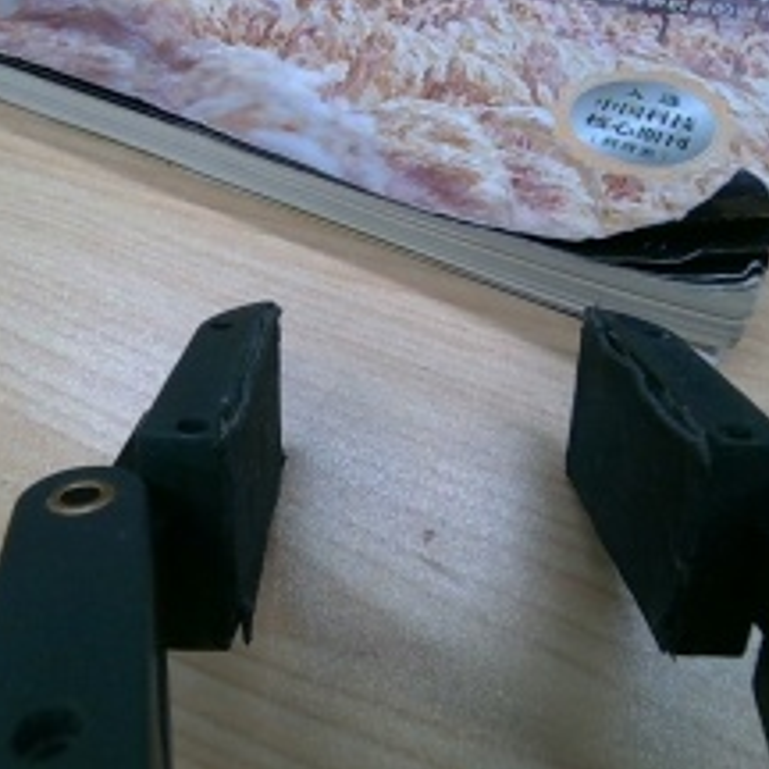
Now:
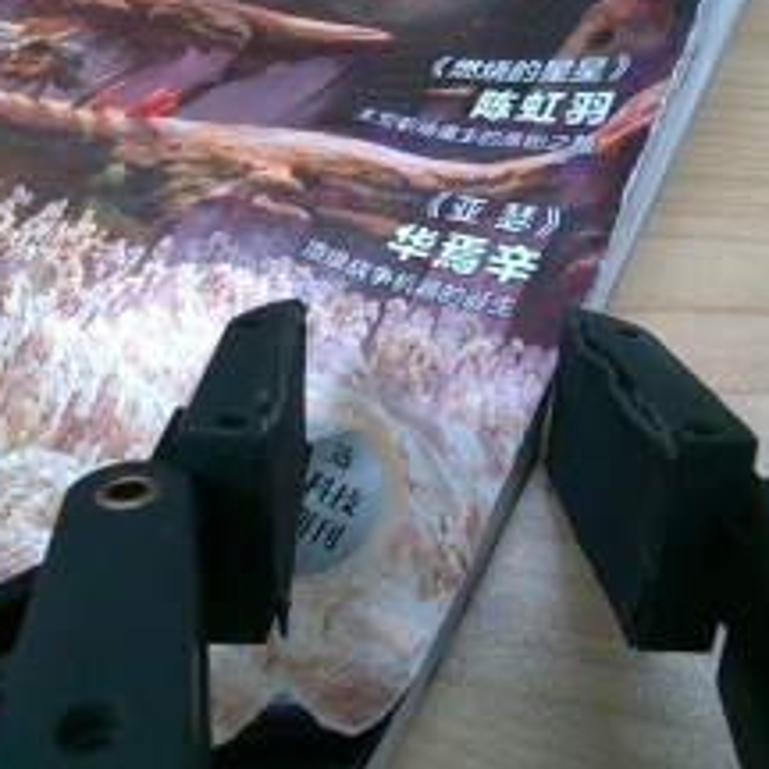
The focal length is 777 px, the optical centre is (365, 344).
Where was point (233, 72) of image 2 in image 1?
out of view
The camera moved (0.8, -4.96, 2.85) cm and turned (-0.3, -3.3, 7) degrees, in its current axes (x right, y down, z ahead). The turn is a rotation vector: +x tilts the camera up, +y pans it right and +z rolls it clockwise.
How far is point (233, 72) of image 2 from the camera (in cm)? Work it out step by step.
Match in image 1: out of view, so can't triangulate
Estimated depth ≈ 15.7 cm
